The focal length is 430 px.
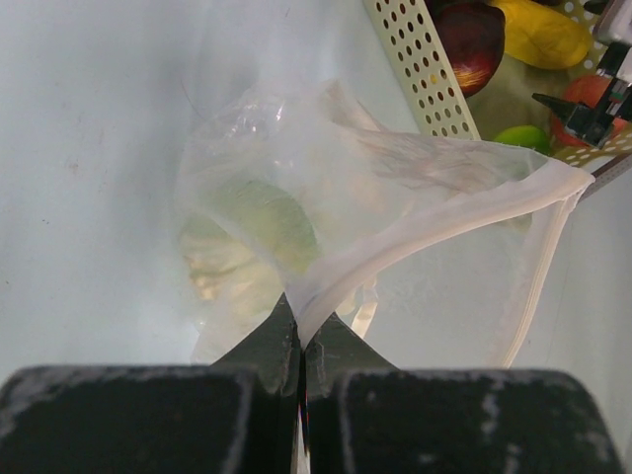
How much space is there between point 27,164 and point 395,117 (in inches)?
12.17

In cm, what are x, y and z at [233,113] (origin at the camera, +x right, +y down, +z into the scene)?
(-6.8, -10.3, 35.1)

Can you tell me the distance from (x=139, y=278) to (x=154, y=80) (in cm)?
16.0

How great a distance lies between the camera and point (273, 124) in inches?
13.64

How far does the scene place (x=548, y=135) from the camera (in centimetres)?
43.3

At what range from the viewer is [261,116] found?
1.149 ft

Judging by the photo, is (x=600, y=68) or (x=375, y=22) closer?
(x=600, y=68)

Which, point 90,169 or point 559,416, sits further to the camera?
point 90,169

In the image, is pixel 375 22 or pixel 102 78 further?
pixel 375 22

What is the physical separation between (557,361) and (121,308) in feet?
1.51

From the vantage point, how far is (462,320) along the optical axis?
16.84 inches

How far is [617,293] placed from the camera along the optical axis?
0.50 m

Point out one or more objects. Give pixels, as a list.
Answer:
- zipper [442, 222]
- zip-top bag [382, 178]

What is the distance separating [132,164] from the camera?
13.22 inches

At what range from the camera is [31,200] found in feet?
1.04

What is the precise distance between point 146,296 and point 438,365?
28.4 centimetres

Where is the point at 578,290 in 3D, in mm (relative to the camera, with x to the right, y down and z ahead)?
(296, 61, 481)

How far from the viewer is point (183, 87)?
0.34 m
